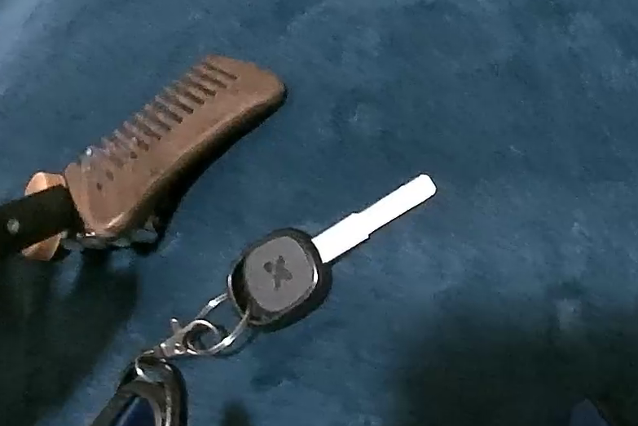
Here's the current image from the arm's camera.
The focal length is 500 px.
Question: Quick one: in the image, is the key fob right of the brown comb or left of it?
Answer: right

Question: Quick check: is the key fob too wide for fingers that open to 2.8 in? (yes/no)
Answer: no

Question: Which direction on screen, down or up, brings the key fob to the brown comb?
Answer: up

